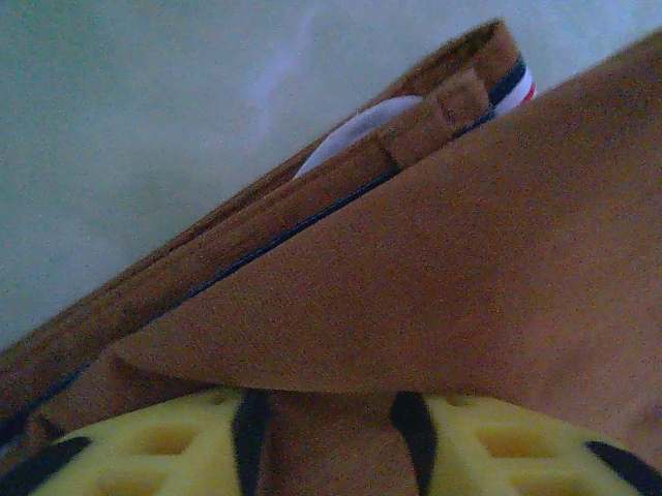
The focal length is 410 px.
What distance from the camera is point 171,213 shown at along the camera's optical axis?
102 millimetres

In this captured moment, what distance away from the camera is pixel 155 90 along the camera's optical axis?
0.323 feet

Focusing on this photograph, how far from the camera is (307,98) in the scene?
0.371 ft

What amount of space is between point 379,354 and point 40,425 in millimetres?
72

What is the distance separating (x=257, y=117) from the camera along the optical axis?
4.26 inches

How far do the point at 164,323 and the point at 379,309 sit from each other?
0.041 m

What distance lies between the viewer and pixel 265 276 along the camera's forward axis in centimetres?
7.6

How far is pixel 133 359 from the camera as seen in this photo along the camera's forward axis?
76 millimetres

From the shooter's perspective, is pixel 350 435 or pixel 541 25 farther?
pixel 541 25

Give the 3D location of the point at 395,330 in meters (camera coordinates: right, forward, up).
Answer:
(0.013, 0.081, -0.016)

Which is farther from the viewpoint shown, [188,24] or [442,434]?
[188,24]

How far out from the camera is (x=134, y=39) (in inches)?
3.78

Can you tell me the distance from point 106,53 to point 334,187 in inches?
2.49

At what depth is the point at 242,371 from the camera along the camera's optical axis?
0.257ft

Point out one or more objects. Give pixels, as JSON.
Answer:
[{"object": "trousers", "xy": [465, 258]}]

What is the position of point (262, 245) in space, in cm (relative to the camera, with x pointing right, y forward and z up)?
(-1.5, 8.7, 0.0)

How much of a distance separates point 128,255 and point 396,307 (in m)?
0.066
